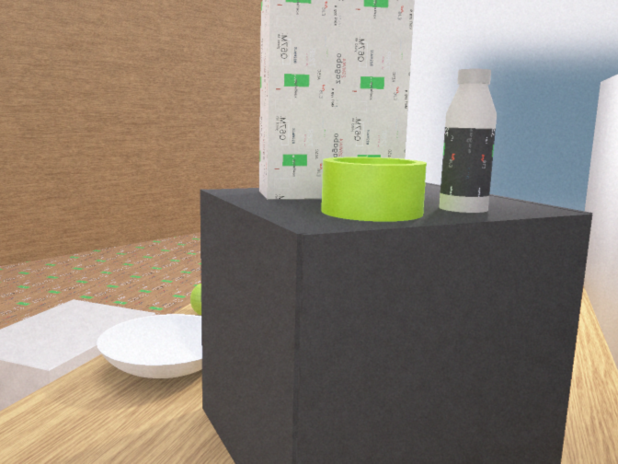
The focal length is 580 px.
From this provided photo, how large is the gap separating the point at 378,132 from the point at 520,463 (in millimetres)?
370

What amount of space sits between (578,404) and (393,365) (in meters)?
0.415

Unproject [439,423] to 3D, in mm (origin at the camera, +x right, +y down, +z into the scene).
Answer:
(119, 175, 532)

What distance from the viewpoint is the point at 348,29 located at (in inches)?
23.24

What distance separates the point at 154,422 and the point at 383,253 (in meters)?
0.394

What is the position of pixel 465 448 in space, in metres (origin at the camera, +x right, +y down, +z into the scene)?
(0.149, 0.206, 0.554)

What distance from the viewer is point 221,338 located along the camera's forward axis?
2.075ft

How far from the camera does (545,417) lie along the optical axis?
1.957ft

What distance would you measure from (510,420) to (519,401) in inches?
0.78

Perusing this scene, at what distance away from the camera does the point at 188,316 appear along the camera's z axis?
93.2 centimetres

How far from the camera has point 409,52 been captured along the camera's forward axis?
610mm

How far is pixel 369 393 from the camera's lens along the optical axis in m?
0.490

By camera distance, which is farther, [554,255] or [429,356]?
[554,255]

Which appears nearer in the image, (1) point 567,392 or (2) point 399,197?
(2) point 399,197

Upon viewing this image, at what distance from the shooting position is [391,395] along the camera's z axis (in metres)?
0.501

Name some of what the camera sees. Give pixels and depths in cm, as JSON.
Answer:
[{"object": "bottle", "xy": [468, 145], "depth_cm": 54.5}, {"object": "bowl", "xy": [154, 345], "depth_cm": 89.7}, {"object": "box", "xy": [330, 87], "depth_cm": 59.8}]

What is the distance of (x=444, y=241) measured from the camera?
0.494 metres

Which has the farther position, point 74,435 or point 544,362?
point 74,435
